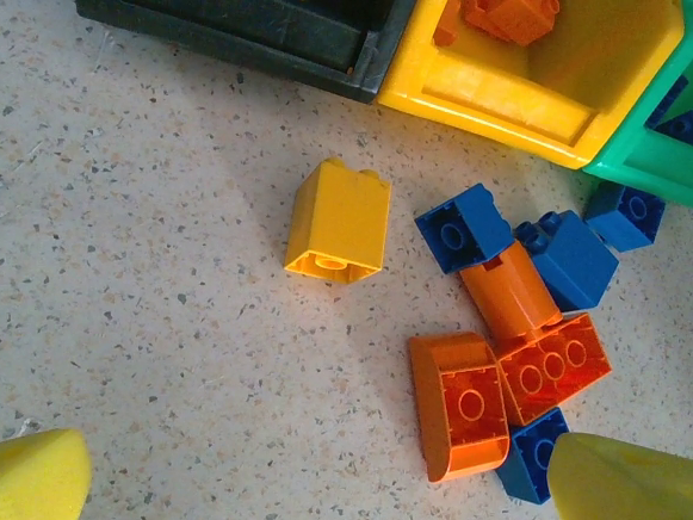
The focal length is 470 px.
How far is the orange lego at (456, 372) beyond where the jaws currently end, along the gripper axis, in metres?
0.09 metres

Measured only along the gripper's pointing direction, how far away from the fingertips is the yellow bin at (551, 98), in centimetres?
16 centimetres

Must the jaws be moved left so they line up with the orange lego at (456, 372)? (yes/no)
No

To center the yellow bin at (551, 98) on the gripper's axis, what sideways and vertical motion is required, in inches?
Right 4 inches, up 2 inches

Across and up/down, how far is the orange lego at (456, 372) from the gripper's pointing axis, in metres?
Right 0.06 metres, down 0.05 metres

